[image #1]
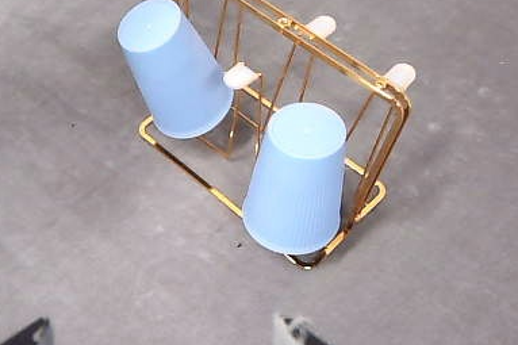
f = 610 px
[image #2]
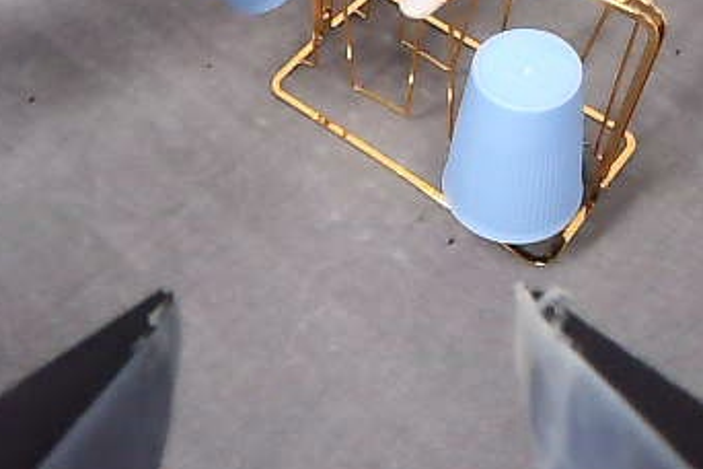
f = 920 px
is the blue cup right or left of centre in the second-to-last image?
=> left
